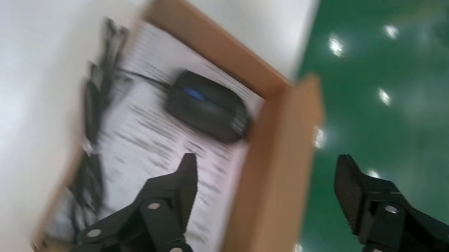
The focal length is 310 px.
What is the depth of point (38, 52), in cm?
24.1
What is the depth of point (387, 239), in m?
0.095
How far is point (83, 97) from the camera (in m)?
0.255
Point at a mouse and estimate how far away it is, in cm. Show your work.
Location: (204, 104)
Opposite edges: (169, 88), (248, 127)
Apparent size = √((248 − 169)² + (127 − 88)²) = 88 px
Physical size ≈ 8.5 cm
Distance = focal length × physical size / apparent size = 310 × 8.5 / 88 = 29.9 cm
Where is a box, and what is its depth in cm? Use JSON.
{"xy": [258, 190], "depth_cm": 29.6}
